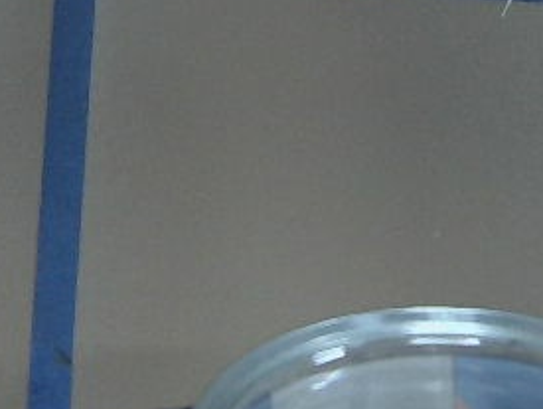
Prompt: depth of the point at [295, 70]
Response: That's 9.0 inches.

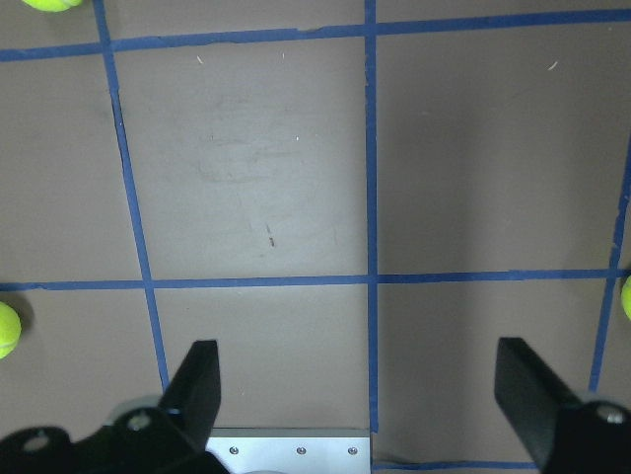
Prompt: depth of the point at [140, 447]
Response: That's 3.6 inches.

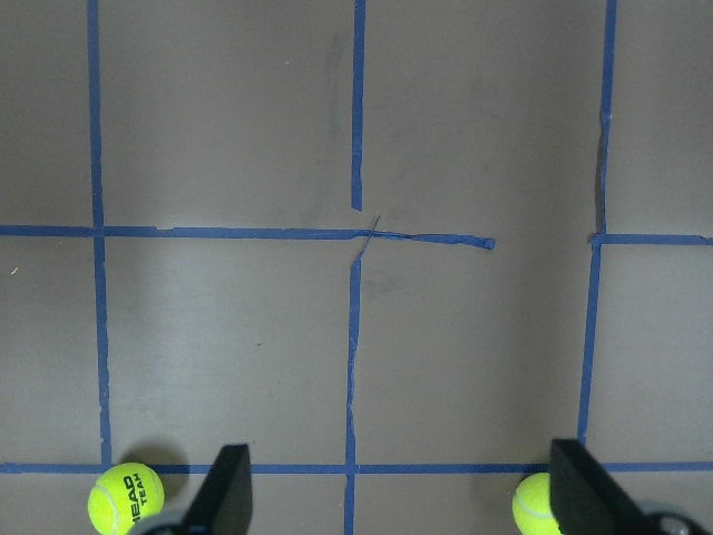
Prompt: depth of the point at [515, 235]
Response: That's 19.9 inches.

